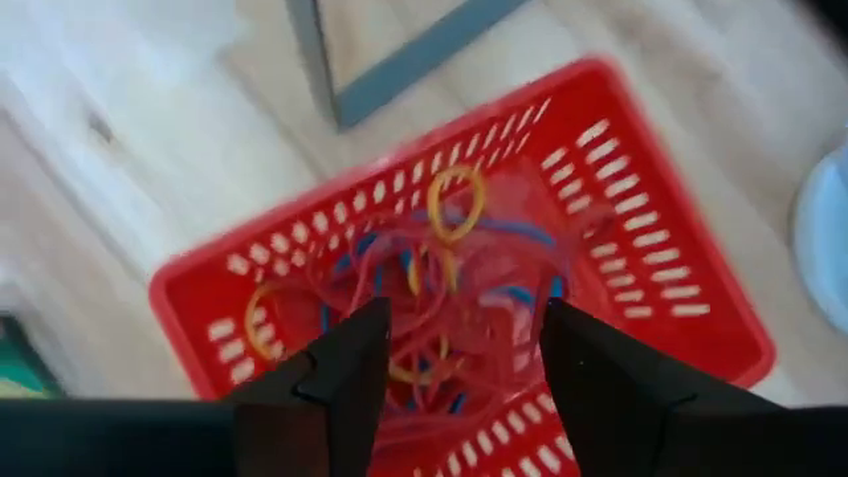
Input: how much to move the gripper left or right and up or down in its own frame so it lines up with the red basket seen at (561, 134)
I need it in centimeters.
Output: Move 4.1 centimeters right and 3.6 centimeters up.
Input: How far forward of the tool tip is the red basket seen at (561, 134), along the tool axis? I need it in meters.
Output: 0.072 meters forward.
